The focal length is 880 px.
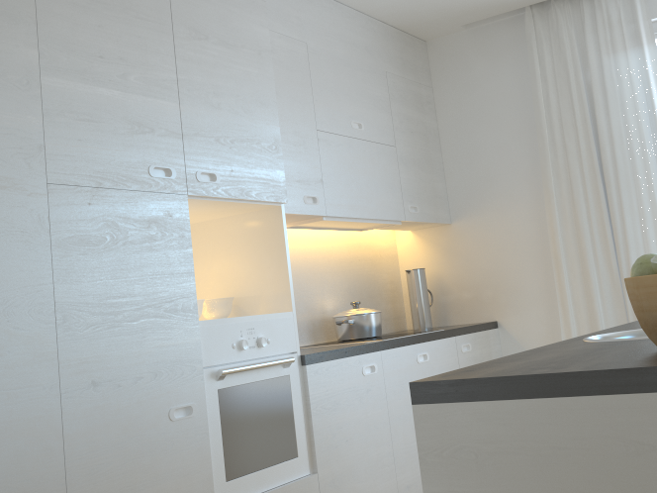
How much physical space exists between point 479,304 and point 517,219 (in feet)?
1.81

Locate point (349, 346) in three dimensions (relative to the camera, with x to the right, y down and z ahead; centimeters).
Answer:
(9, 42, 375)

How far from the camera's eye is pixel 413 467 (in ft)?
13.3

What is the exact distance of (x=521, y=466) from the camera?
1.51 m

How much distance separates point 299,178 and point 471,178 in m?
1.61

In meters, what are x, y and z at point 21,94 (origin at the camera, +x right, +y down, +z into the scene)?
(-0.87, -0.43, 2.45)

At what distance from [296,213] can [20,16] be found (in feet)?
5.55

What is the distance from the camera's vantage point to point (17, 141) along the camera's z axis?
242cm

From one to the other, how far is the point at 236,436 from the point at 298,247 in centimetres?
163

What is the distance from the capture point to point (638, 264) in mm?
1692

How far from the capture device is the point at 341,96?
4.40 meters

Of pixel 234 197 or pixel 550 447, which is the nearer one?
pixel 550 447

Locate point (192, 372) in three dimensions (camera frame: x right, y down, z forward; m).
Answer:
(-0.45, 0.41, 2.91)

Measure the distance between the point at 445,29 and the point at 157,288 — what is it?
3.05 m

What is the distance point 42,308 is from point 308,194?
1.78 metres

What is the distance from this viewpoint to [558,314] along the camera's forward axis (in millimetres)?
4955

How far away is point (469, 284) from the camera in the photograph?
5241 millimetres

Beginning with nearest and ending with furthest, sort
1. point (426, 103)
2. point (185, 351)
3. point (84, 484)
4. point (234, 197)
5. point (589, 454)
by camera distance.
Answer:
point (589, 454) → point (84, 484) → point (185, 351) → point (234, 197) → point (426, 103)

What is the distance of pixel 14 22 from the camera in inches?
96.9

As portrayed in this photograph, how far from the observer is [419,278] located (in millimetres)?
5185

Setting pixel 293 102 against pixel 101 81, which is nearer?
pixel 101 81

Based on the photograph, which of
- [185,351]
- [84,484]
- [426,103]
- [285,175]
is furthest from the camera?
[426,103]

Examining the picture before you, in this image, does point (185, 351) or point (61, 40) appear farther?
point (185, 351)
